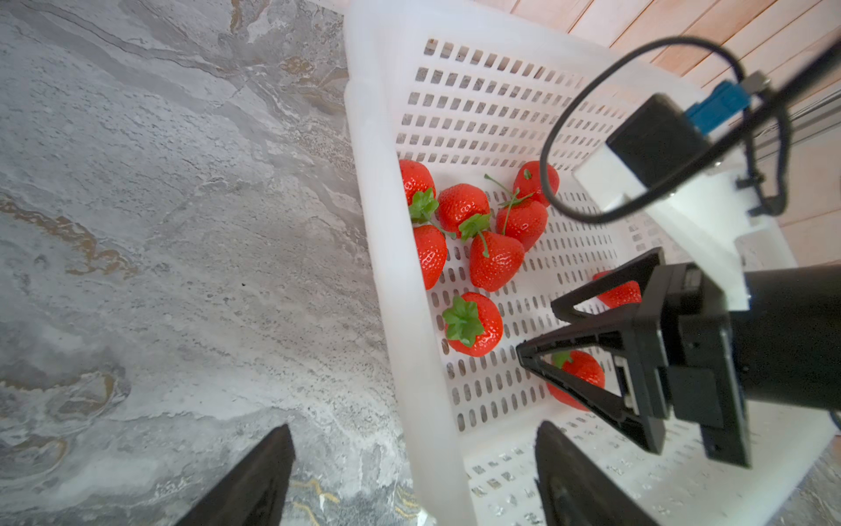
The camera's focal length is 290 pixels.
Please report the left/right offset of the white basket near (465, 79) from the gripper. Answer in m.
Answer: 0.031 meters to the right
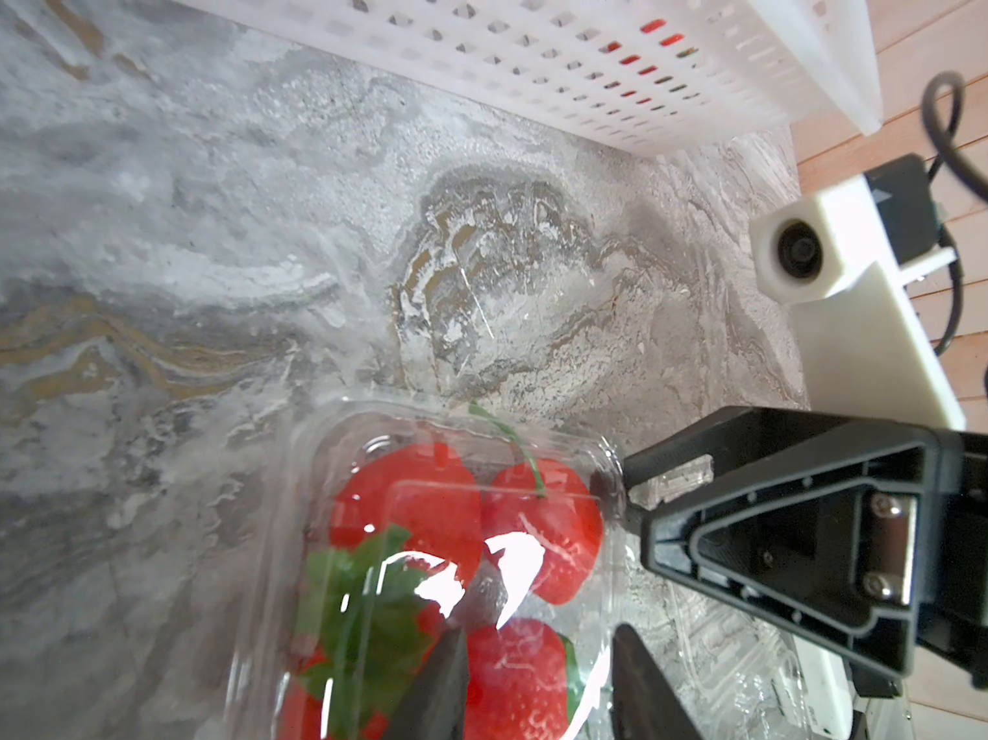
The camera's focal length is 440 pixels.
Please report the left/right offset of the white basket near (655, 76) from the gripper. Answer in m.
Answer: 0.040 meters to the right
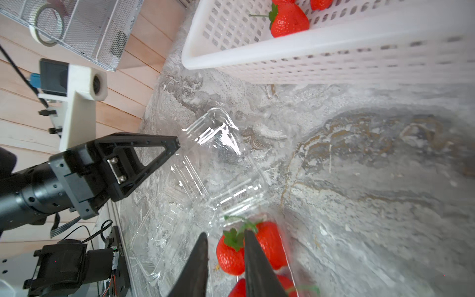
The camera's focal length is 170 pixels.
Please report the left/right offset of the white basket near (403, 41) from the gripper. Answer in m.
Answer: 0.087 meters to the right
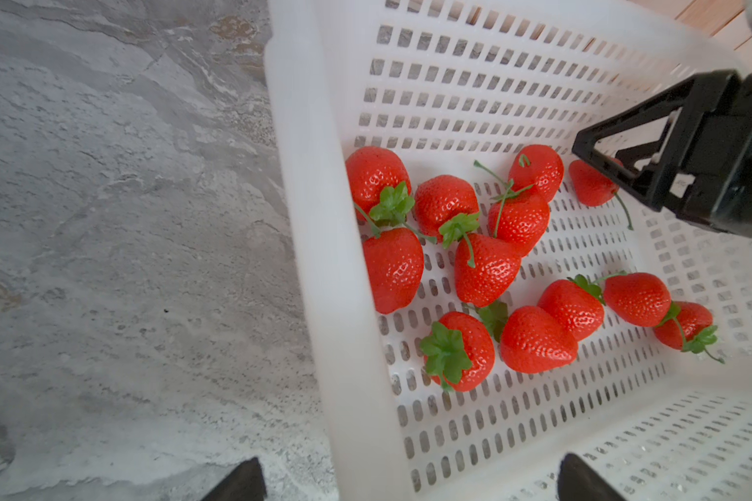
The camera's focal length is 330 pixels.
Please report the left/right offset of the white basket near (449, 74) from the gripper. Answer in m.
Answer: 0.020 meters to the right
